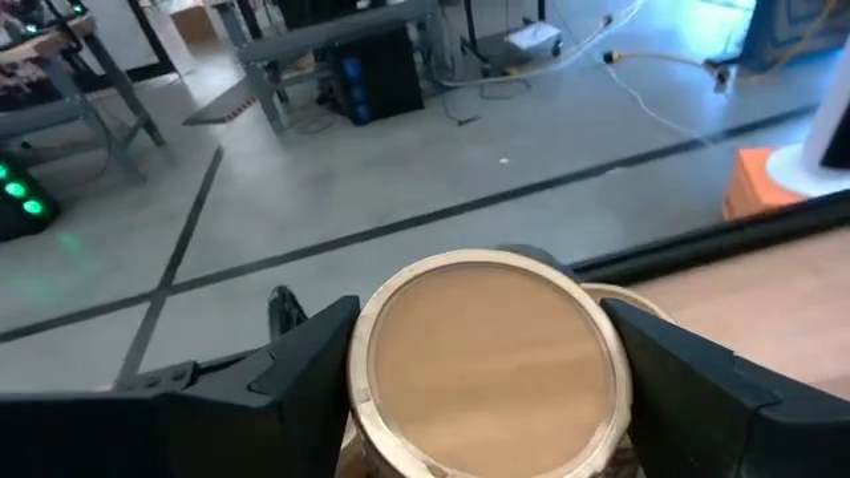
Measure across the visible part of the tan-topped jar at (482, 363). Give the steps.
Physical size ≈ 5.9 cm
Opposite edges: (348, 363), (627, 363)
Size in pixels = 627 - 348 = 279 px
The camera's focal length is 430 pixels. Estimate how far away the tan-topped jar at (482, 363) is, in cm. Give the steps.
Depth = focal length · physical size / size in pixels = 430 · 5.9 / 279 = 9.1 cm
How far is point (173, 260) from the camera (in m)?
2.110
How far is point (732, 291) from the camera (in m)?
0.299
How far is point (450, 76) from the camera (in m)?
3.093
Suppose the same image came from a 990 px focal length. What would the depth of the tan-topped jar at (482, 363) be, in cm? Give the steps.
Depth = focal length · physical size / size in pixels = 990 · 5.9 / 279 = 20.9 cm
